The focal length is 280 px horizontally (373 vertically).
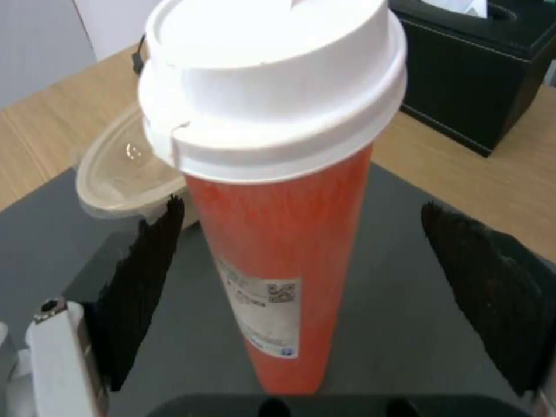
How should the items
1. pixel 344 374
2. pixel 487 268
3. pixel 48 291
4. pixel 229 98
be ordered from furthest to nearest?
pixel 48 291 → pixel 344 374 → pixel 487 268 → pixel 229 98

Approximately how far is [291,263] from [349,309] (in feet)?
0.482

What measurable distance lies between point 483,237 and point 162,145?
100 millimetres

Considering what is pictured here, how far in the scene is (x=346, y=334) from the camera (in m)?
0.218

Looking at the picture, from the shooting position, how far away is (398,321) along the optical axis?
21.9 cm

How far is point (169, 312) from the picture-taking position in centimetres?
24.5

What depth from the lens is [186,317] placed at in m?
0.241

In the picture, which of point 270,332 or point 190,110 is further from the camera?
point 270,332

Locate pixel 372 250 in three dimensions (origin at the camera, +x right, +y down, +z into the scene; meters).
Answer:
(0.086, 0.029, 0.256)

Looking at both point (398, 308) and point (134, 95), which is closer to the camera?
point (398, 308)

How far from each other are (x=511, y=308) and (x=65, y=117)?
1.886ft

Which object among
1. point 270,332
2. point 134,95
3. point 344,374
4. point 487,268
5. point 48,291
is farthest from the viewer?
point 134,95

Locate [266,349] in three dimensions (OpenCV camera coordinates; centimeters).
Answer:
(-0.6, 5.4, 14.4)

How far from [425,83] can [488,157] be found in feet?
0.318

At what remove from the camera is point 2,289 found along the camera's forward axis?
280 mm

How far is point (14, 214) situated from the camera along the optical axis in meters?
0.337

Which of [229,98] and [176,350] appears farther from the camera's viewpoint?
[176,350]

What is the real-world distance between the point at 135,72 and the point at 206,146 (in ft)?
1.789

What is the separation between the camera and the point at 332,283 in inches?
4.74

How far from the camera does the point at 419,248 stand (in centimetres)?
25.1

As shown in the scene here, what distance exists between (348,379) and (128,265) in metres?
0.172

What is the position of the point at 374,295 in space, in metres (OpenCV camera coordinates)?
(0.080, 0.054, 0.233)

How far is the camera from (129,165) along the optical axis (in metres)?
0.295
